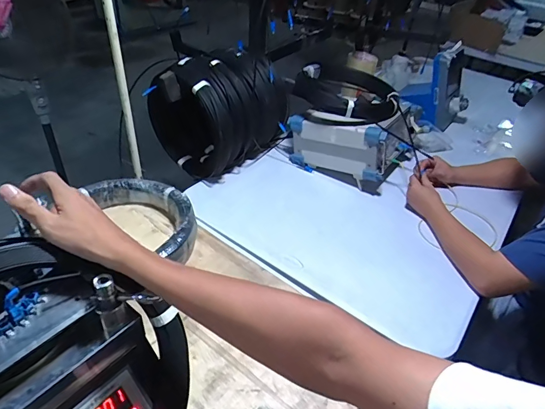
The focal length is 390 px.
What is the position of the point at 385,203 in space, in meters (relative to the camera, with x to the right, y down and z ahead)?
(0.320, -0.002, 1.094)

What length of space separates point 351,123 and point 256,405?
0.726 m

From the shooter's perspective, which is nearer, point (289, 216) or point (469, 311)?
point (469, 311)

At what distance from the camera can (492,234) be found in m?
1.033

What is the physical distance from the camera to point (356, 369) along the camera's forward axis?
32.1 cm

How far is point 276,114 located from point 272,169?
0.568ft

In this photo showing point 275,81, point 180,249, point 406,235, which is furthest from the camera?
point 275,81

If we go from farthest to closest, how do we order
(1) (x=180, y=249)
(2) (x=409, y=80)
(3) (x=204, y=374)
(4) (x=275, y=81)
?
1. (2) (x=409, y=80)
2. (4) (x=275, y=81)
3. (1) (x=180, y=249)
4. (3) (x=204, y=374)

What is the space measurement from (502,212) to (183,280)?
0.997 meters

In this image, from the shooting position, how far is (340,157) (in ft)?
3.639

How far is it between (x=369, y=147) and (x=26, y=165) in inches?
72.71

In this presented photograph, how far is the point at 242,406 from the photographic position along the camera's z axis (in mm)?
605

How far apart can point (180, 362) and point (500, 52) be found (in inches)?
91.84

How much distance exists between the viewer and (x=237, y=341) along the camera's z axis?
0.373m

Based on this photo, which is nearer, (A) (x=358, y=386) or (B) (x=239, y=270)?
(A) (x=358, y=386)

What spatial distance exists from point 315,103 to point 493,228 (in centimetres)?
58.8

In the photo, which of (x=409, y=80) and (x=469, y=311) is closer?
(x=469, y=311)

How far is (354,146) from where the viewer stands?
1.062 metres

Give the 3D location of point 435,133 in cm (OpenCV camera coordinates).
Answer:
(56.1, -24.3, 133.6)

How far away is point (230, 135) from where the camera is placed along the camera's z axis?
39.38 inches

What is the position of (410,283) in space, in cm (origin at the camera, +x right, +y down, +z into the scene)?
(32.2, 18.6, 90.5)

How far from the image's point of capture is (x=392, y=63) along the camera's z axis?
168.8 cm

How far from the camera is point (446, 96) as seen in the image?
1.381 m
